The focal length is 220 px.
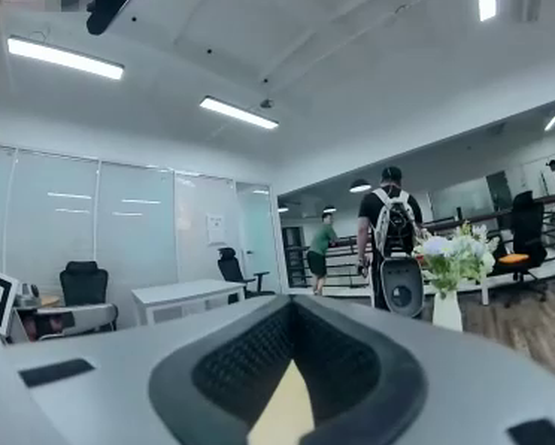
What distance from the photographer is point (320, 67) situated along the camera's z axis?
2.861 m

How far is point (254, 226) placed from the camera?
414.0 centimetres

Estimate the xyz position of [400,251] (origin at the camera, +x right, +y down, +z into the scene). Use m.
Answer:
(0.950, 0.250, 1.628)

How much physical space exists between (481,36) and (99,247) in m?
5.715

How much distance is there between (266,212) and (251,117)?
6.681 feet

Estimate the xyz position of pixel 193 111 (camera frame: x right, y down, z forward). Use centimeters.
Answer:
(-142.7, -179.1, 333.5)

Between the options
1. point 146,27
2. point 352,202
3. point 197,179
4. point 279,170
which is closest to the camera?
point 146,27

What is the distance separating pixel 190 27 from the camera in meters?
1.959

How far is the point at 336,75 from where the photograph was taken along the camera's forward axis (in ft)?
9.951

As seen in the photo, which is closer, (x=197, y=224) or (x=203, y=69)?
(x=203, y=69)

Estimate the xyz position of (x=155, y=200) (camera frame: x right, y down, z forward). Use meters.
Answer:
(-1.679, -0.259, 2.932)

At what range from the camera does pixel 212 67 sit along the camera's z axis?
2.520 meters

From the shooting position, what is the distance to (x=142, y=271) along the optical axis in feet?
8.814

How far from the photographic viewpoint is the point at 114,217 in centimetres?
253.4

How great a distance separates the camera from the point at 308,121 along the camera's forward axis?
3.889m

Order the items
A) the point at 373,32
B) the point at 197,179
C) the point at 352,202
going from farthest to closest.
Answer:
the point at 352,202, the point at 197,179, the point at 373,32

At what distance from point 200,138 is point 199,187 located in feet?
2.891

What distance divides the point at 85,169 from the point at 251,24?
8.925 feet

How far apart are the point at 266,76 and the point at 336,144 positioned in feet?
5.197

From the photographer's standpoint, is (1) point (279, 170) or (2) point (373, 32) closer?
(2) point (373, 32)

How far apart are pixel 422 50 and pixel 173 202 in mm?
4351

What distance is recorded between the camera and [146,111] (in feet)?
9.598

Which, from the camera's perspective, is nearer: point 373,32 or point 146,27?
point 146,27
